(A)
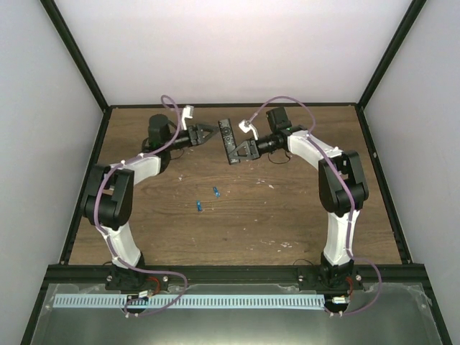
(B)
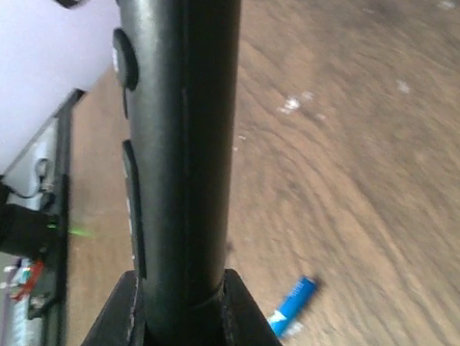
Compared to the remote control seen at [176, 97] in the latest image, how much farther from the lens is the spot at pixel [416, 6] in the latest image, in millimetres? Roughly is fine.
230
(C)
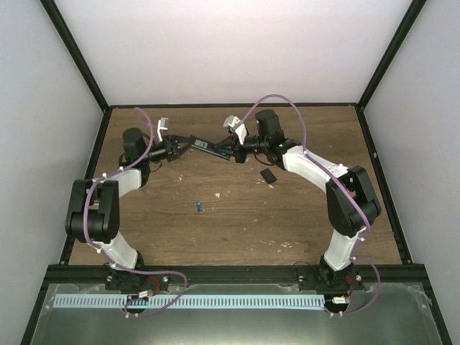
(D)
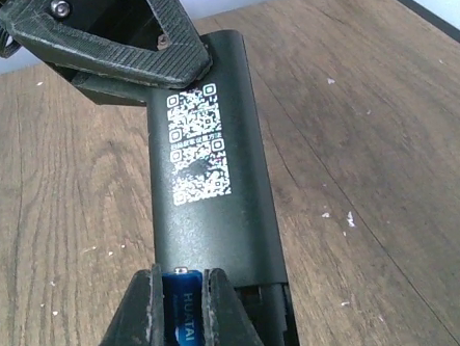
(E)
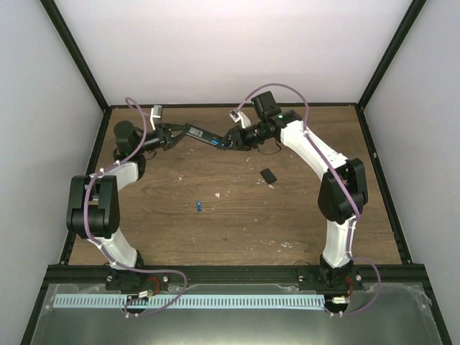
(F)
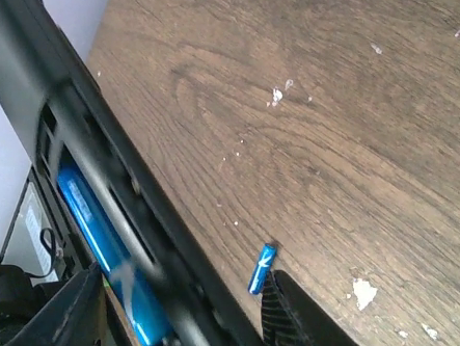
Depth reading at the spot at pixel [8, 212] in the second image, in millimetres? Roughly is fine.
480
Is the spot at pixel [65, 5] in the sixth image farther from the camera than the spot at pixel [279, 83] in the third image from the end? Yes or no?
Yes
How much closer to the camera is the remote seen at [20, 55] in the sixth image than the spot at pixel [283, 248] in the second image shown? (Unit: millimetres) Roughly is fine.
201
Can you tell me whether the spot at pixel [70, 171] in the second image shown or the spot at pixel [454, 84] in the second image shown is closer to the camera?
spot at pixel [454, 84] in the second image shown
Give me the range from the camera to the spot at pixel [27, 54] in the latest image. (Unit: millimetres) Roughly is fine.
78
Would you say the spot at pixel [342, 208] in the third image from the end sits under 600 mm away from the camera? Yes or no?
Yes
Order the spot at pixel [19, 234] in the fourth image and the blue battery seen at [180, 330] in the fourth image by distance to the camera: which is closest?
blue battery seen at [180, 330] in the fourth image
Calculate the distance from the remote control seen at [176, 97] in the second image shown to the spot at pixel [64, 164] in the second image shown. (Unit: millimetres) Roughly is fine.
606
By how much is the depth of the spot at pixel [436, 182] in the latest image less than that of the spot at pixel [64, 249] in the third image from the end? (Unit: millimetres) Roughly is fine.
89
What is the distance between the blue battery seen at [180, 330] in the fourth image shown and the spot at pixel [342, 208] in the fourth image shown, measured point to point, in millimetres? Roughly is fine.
285
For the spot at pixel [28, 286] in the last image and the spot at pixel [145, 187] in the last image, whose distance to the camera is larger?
spot at pixel [28, 286] in the last image
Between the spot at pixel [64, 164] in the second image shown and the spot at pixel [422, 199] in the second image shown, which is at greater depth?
spot at pixel [64, 164] in the second image shown
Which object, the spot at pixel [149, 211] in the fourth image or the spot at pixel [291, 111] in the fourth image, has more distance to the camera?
spot at pixel [291, 111] in the fourth image
